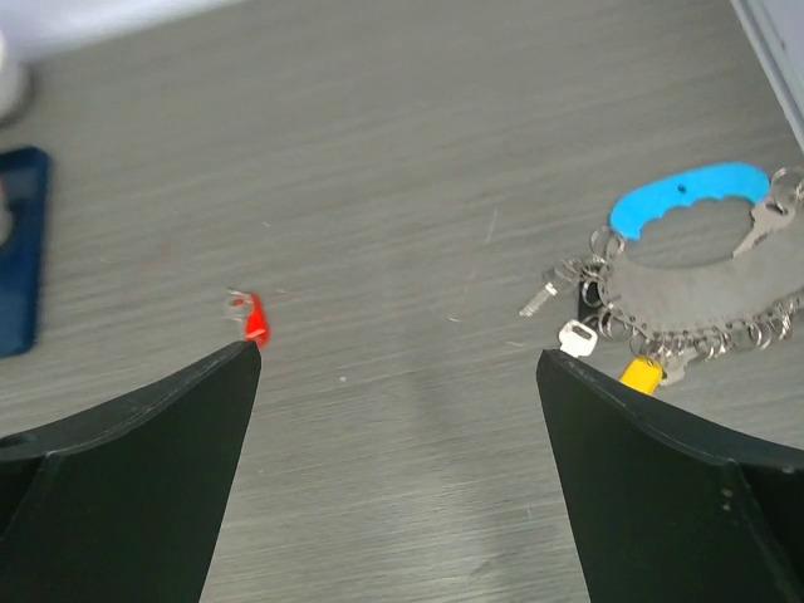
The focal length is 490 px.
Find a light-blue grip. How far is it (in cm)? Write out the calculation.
Position in the image: (719, 181)
Edges: (609, 220), (765, 174)
Apparent size = sqrt((765 - 609)**2 + (220 - 174)**2) = 163 px
Real size ~ 11.6 cm
Depth = focal length * real size / apparent size = 490 * 11.6 / 163 = 34.9 cm
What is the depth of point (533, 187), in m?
0.385
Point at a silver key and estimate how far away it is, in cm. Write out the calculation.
Position in the image: (579, 339)
Edges: (559, 331), (593, 347)
Apparent size = sqrt((593 - 559)**2 + (347 - 331)**2) = 38 px
Real size ~ 2.6 cm
Depth = focal length * real size / apparent size = 490 * 2.6 / 38 = 33.5 cm
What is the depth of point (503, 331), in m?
0.359
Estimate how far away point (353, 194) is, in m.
0.412
